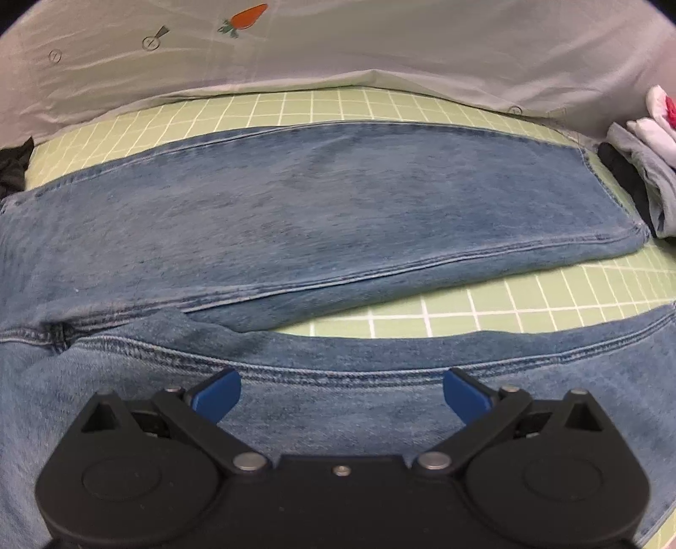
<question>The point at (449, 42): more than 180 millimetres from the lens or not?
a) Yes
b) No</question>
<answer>a</answer>
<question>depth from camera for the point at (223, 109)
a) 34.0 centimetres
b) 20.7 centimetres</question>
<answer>a</answer>
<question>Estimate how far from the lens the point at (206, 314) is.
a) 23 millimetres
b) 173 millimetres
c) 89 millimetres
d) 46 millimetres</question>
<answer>b</answer>
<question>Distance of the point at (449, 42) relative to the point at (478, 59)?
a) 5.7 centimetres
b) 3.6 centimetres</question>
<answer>a</answer>
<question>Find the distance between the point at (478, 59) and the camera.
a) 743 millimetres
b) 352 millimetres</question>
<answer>b</answer>
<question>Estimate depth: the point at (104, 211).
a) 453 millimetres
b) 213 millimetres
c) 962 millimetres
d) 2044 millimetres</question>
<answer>b</answer>
